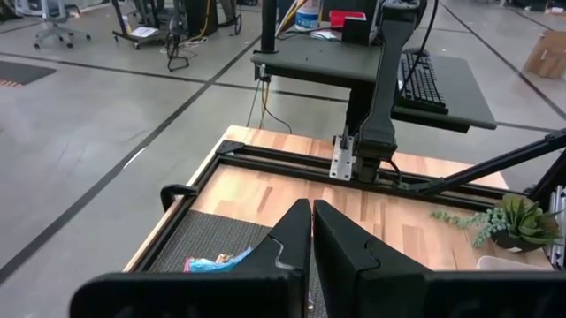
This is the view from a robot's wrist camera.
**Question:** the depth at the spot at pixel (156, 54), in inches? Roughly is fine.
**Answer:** 141

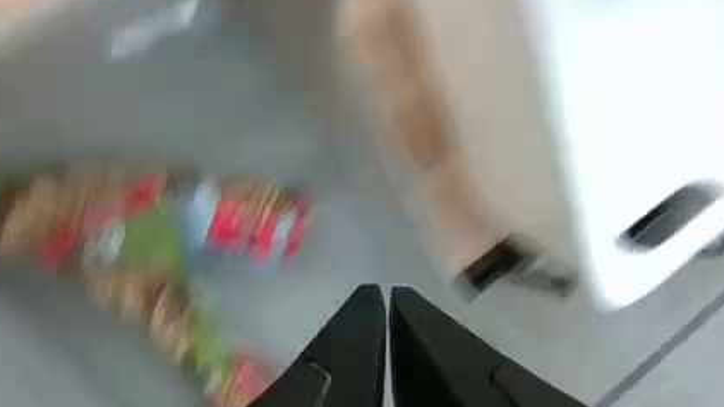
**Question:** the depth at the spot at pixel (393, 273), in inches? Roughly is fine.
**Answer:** 11

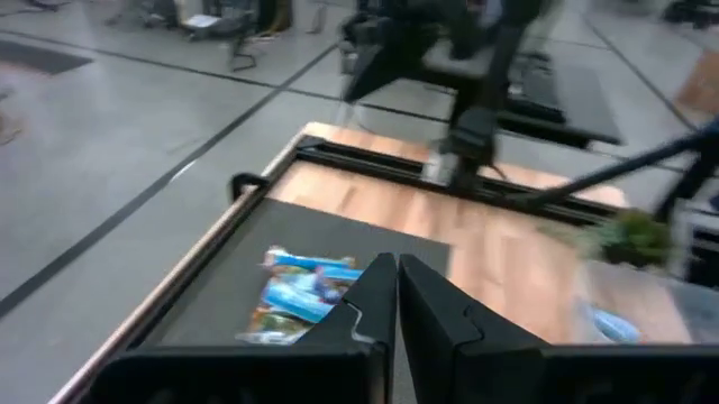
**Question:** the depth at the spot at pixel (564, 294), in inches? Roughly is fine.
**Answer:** 23

